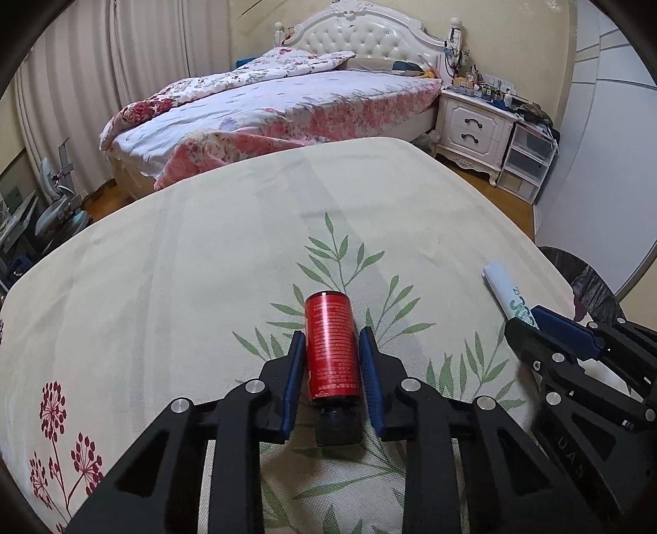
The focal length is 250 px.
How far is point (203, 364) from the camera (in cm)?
11.9
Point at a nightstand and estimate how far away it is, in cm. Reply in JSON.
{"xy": [475, 130], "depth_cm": 125.9}
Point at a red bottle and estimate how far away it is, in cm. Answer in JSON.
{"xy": [331, 347], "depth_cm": 10.3}
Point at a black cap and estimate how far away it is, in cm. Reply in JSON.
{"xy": [336, 425], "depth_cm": 8.9}
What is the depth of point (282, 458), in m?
0.090
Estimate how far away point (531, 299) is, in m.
0.138
